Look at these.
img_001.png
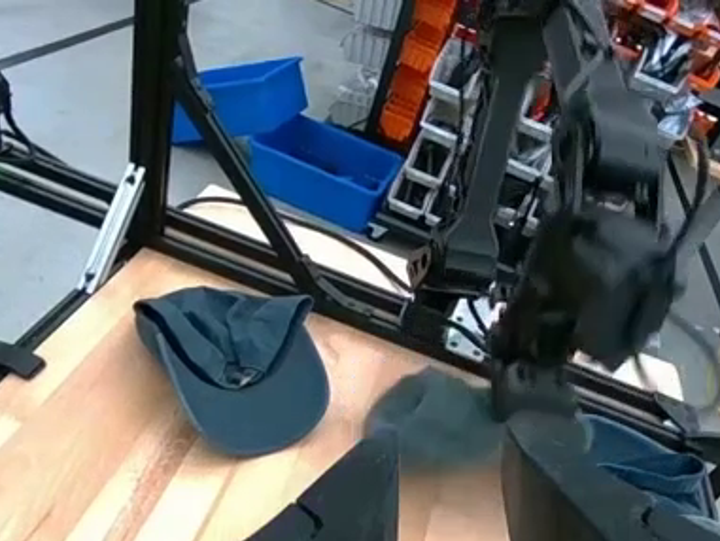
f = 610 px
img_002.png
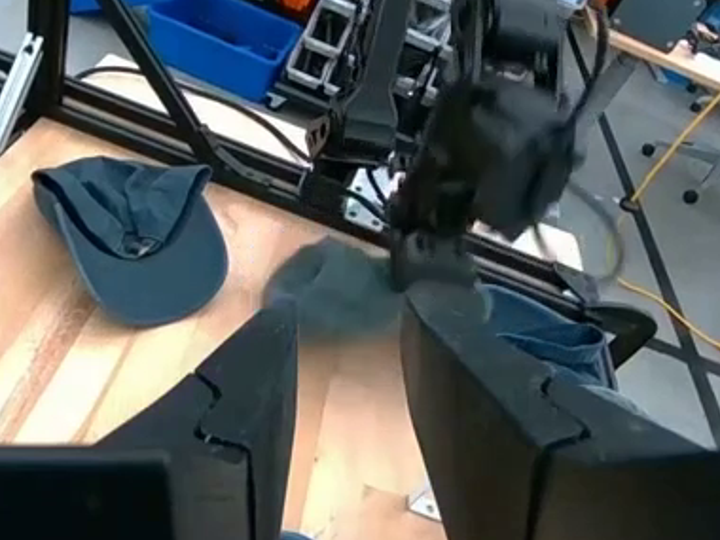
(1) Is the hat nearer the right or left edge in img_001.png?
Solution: Left.
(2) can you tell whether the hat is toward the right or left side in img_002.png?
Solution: Left.
